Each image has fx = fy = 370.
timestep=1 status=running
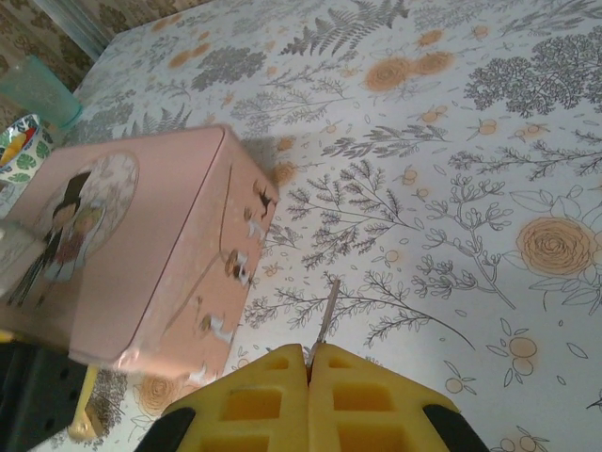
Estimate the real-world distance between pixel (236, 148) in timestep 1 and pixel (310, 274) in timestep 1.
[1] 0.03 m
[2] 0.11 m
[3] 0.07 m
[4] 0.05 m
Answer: [2]
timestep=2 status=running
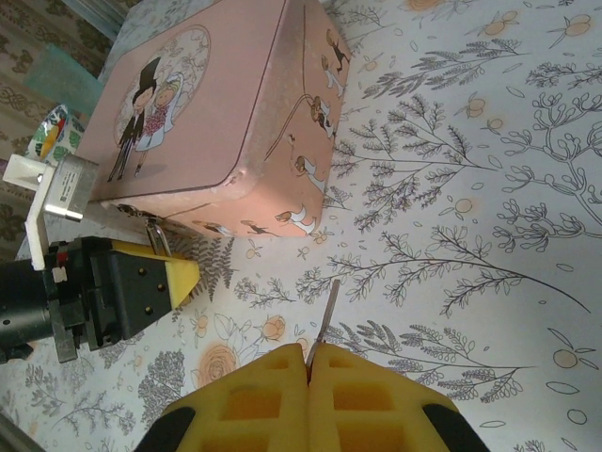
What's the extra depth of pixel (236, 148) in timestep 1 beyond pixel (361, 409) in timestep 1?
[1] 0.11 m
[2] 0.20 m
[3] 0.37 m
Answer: [2]
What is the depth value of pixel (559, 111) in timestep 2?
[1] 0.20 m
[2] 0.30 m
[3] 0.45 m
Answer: [1]
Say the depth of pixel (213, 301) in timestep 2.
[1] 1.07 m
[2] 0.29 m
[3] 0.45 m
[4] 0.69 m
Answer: [2]
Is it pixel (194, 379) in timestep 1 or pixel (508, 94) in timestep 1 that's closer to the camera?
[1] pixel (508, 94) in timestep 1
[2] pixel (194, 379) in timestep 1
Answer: [2]
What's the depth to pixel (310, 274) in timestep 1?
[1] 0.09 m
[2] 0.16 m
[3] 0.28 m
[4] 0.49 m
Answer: [3]
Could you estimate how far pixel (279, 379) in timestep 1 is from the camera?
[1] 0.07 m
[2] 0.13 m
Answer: [1]
